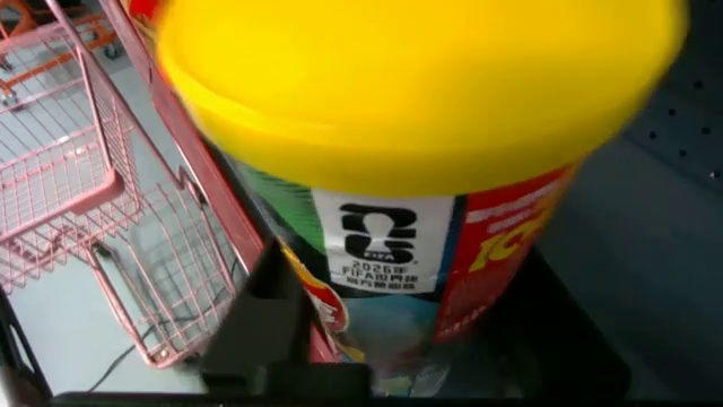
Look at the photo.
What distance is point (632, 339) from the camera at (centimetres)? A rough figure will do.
Looks like 22 cm.
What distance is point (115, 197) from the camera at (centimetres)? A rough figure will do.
Looks like 58 cm.
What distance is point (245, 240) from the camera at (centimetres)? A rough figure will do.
Looks like 28 cm.
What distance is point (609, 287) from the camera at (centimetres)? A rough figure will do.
Looks like 24 cm.
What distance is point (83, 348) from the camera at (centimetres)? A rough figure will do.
Looks like 112 cm.
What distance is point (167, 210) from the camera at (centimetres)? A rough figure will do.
Looks like 132 cm.
